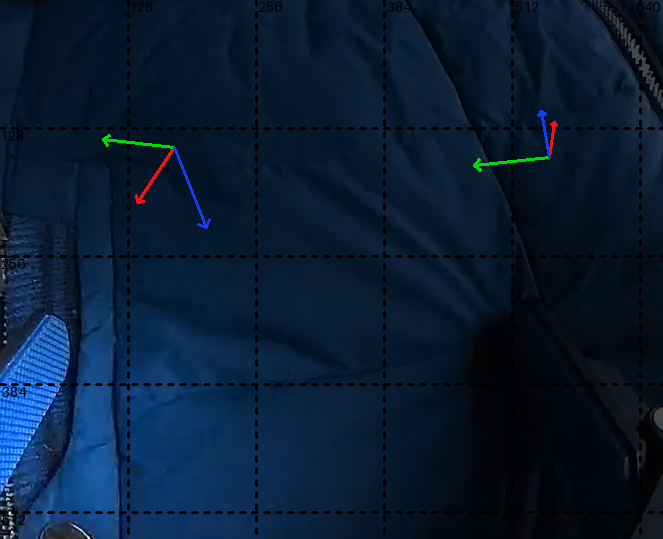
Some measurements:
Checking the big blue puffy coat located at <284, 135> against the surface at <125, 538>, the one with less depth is the surface at <125, 538>.
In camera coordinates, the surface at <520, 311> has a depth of 10.6 cm.
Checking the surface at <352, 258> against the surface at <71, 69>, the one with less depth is the surface at <352, 258>.
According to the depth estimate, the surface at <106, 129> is 13.2 cm from the camera.
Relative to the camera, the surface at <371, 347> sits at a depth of 10.5 cm.
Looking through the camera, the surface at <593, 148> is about 11.7 cm away.
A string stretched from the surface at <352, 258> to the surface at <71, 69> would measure 11.2 cm.
